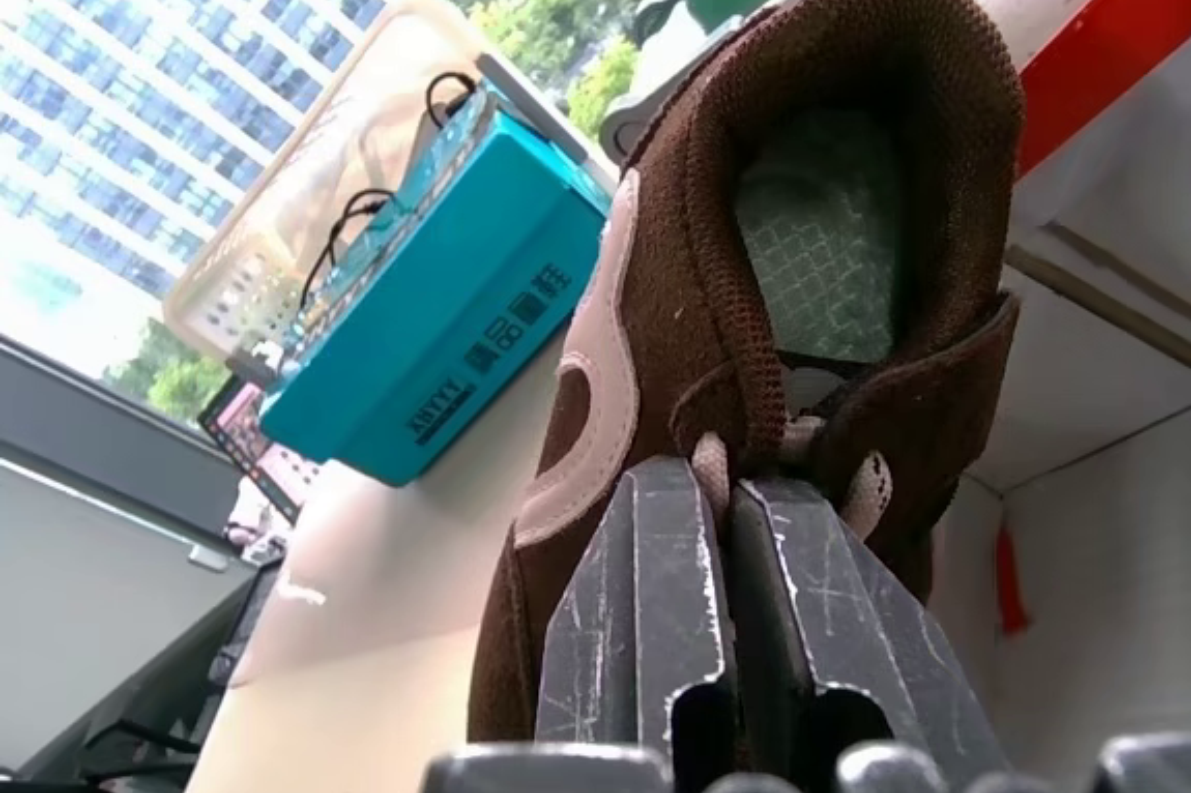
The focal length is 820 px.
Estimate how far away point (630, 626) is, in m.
0.07
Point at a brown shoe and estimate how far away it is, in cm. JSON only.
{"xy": [802, 239], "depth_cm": 11.3}
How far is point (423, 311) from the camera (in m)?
0.51
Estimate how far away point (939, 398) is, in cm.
10.1
